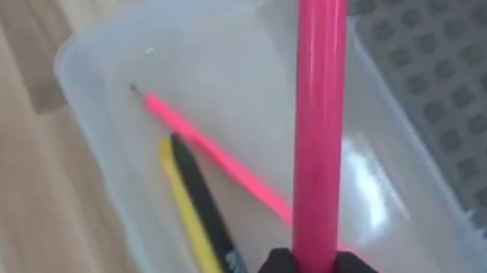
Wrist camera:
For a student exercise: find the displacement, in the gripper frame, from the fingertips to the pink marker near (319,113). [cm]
right 0.1 cm, up 3.7 cm and back 0.5 cm

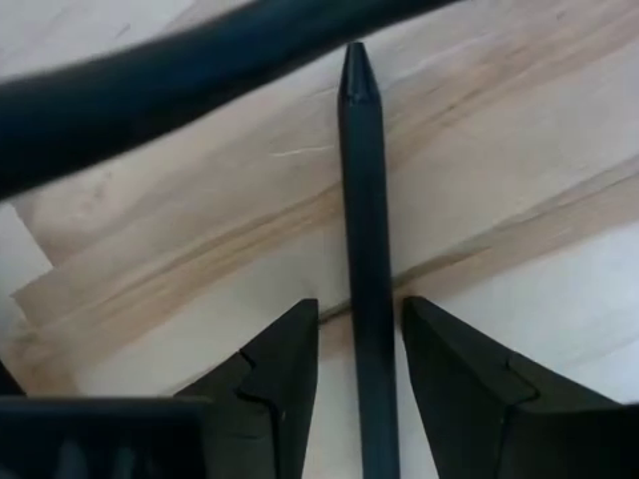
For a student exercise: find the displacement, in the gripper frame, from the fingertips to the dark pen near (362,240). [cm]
left 0.1 cm, up 2.2 cm and back 0.3 cm

